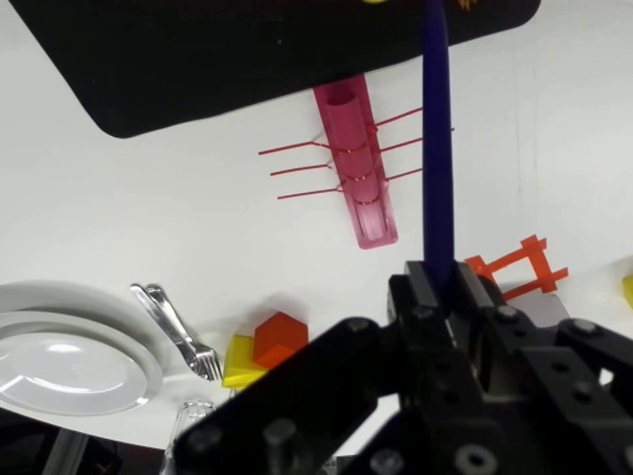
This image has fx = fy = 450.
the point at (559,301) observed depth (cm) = 56
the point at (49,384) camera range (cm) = 64
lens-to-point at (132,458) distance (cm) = 248
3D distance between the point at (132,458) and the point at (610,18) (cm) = 280
